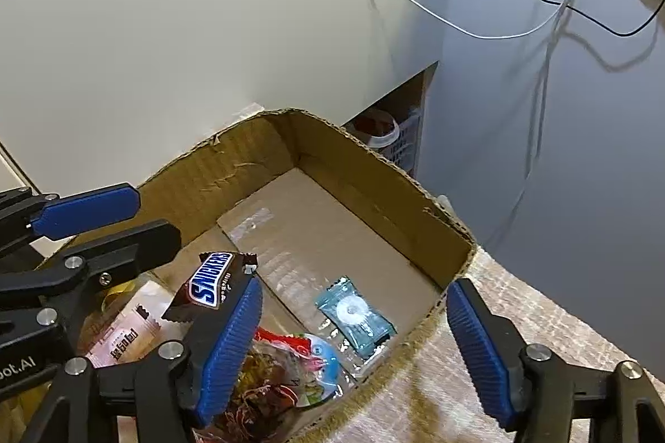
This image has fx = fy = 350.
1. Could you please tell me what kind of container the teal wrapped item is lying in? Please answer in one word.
Box
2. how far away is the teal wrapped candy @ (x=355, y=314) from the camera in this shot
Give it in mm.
Depth: 186 mm.
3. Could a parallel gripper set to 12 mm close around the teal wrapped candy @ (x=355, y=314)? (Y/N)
N.
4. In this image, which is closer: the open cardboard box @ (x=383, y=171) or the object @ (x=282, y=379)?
The closer one is the object @ (x=282, y=379).
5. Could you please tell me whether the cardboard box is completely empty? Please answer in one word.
No
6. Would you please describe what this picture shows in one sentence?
Black robotic grippers with blue pads are positioned around an open cardboard box holding wrapped snacks, including a Snickers and a teal packet, beside a patterned cloth and pale walls.
